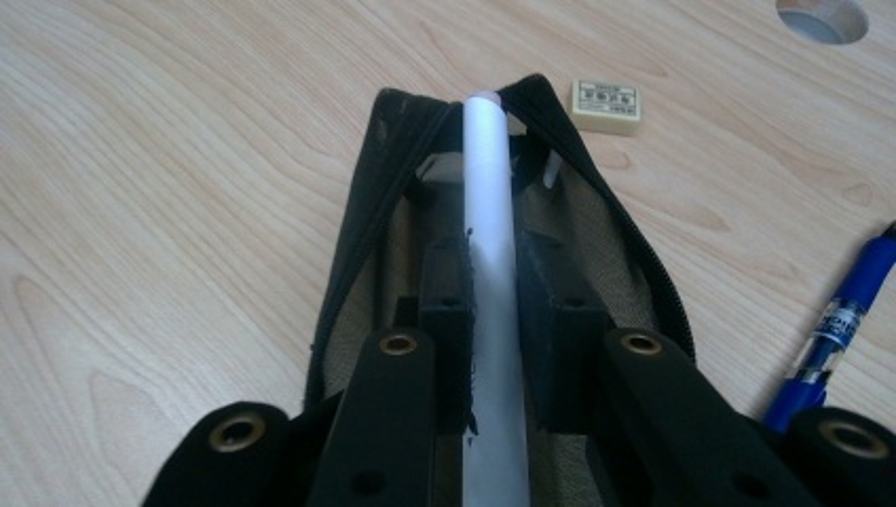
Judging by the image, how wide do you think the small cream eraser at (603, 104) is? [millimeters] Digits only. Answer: 32
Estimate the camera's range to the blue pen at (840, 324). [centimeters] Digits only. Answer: 17.5
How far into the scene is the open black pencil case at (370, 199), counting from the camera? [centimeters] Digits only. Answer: 12.5
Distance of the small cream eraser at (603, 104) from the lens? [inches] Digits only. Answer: 8.5
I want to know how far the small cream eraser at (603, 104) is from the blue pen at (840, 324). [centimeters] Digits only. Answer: 13.1
